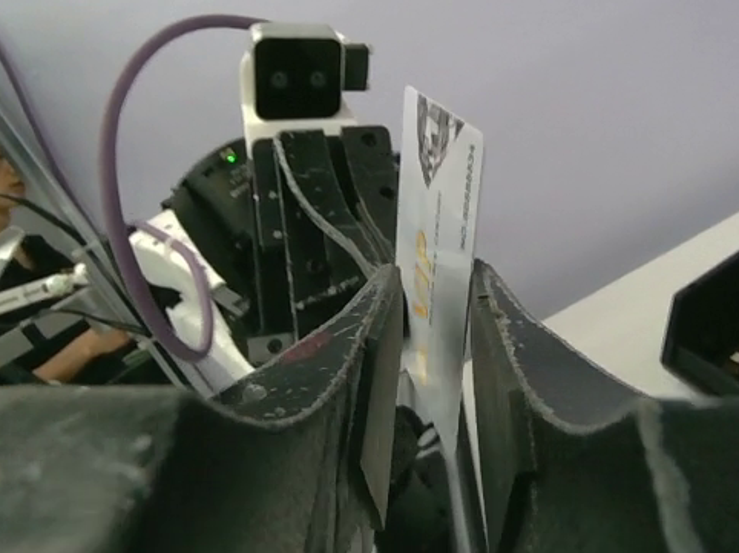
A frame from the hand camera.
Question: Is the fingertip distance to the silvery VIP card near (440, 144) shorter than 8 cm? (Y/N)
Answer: Y.

